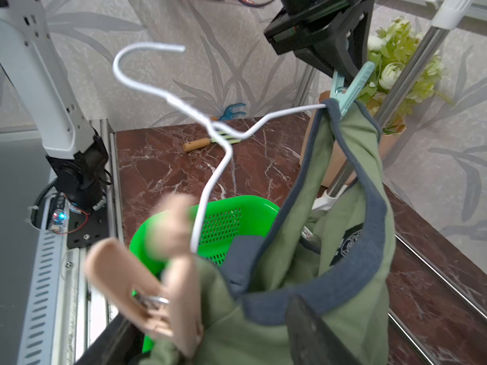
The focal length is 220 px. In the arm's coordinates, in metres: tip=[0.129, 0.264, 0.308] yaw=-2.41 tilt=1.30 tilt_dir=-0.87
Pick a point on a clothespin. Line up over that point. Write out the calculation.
Clothespin: at (164, 310)
Where the gripper would land: below the picture
Error right in the picture ≈ -0.019 m
Error up in the picture ≈ -0.010 m, ignoring height (the point only appears above the landing spot because of the viewpoint)
Picture right, in the arm's axes = (cos(yaw), sin(yaw)) = (cos(-2.41), sin(-2.41)) = (-0.744, -0.668)
Picture up, in the arm's axes = (-sin(yaw), cos(yaw)) = (0.668, -0.744)
Move = error right · picture right + error up · picture up = -0.019 · (-0.744, -0.668) + (-0.010) · (0.668, -0.744) = (0.007, 0.020) m
Goal = tip + move = (0.129, 0.264) + (0.007, 0.020) = (0.136, 0.284) m
Distance to move = √(0.007² + 0.020²) = 0.021 m
Lined up to begin with (within 0.02 m)? 0.021 ≥ 0.02, so no
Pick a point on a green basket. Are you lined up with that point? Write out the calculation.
Green basket: at (243, 215)
Where the gripper would land: below the picture
Error right in the picture ≈ 0.073 m
Error up in the picture ≈ 0.231 m
Picture right, in the arm's axes = (cos(yaw), sin(yaw)) = (cos(-2.41), sin(-2.41)) = (-0.744, -0.668)
Picture up, in the arm's axes = (-sin(yaw), cos(yaw)) = (0.668, -0.744)
Move = error right · picture right + error up · picture up = 0.073 · (-0.744, -0.668) + 0.231 · (0.668, -0.744) = (0.100, -0.221) m
Goal = tip + move = (0.129, 0.264) + (0.100, -0.221) = (0.229, 0.043) m
Distance to move = √(0.100² + (-0.221)²) = 0.243 m
Lined up (within 0.02 m)? 0.243 ≥ 0.02, so no
